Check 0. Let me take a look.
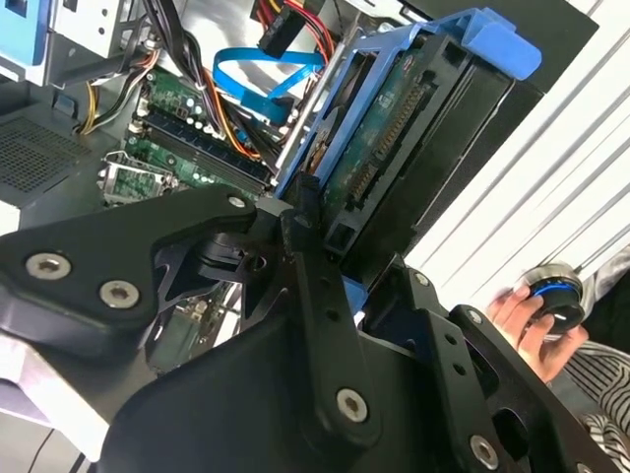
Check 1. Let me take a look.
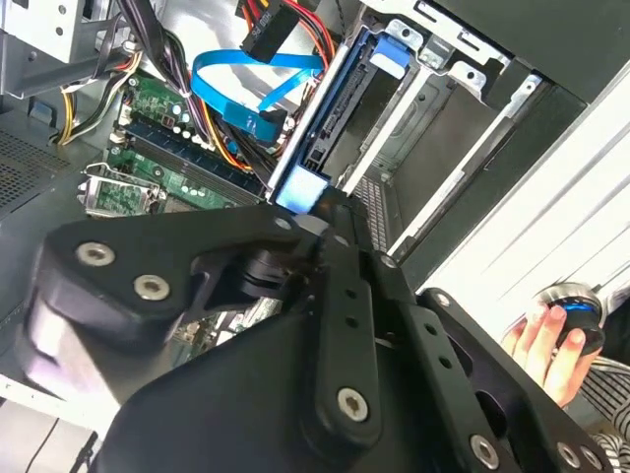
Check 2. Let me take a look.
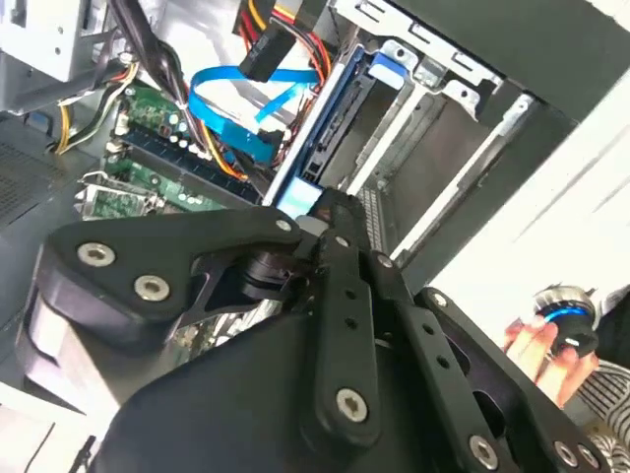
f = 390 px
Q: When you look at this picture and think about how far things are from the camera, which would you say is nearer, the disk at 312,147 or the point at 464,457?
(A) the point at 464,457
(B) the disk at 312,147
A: (A)
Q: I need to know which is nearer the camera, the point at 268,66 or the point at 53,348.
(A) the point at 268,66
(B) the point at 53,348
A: (B)
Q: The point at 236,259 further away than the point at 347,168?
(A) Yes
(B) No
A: (B)
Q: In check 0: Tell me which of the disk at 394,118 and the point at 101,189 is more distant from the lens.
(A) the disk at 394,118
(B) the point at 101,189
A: (B)
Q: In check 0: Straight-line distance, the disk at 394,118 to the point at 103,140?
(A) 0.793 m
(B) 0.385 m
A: (B)
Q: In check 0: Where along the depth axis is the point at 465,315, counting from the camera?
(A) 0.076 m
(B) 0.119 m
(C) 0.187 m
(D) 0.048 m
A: (B)
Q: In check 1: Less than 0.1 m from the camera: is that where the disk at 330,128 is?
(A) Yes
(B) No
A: (B)
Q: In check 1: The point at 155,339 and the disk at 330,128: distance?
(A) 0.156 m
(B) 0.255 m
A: (A)
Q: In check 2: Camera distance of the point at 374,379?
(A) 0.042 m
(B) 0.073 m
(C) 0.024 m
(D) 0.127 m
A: (B)
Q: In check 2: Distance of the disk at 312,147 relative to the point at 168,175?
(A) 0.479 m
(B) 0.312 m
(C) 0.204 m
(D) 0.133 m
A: (C)
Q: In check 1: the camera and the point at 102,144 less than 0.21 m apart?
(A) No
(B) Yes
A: (A)
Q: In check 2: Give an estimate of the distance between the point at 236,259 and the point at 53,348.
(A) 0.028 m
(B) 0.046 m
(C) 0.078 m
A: (B)
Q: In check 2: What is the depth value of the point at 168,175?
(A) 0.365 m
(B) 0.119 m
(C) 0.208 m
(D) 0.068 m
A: (A)
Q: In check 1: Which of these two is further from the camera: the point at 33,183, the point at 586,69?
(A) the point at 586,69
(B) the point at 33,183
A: (B)
